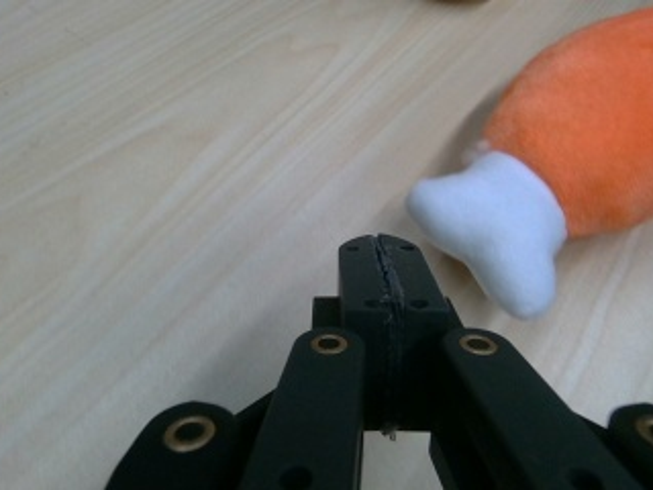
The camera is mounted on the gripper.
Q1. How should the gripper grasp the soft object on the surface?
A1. Close the jaws gently around the narrower white end, as the soft fabric will compress.

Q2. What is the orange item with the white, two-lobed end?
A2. A plush drumstick toy

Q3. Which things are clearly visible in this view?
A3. A plush drumstick, a black gripper and a wood-grain surface

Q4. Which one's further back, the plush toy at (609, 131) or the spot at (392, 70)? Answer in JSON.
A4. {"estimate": "spot at (392, 70)"}

